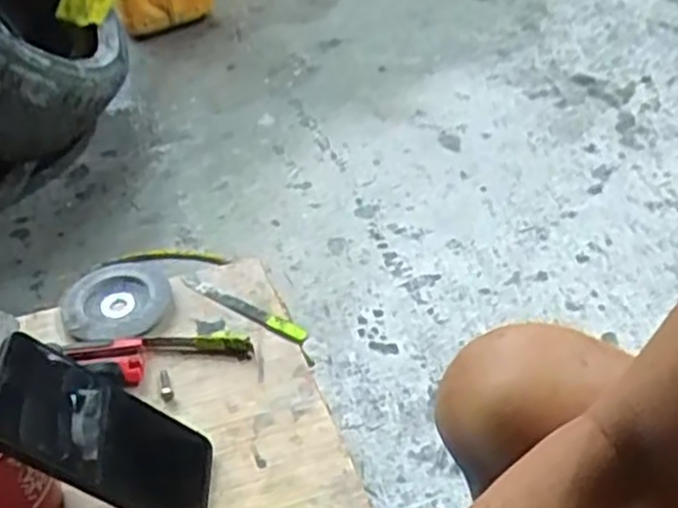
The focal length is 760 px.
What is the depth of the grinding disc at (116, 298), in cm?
66.0
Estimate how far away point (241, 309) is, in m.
0.646
